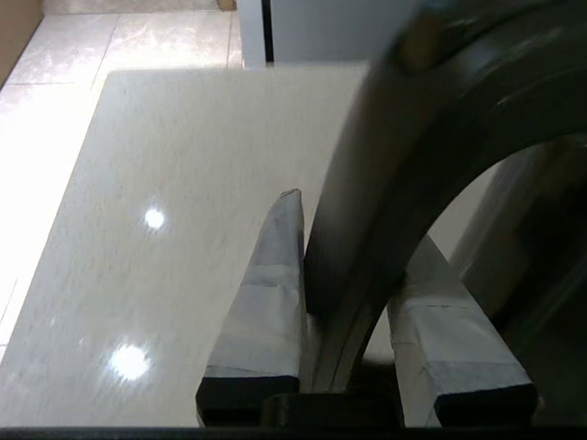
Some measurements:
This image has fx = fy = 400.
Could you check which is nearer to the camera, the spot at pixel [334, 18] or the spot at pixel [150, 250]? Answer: the spot at pixel [150, 250]
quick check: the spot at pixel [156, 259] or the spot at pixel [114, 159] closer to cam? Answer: It's the spot at pixel [156, 259].
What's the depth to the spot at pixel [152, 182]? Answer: About 37.7cm.
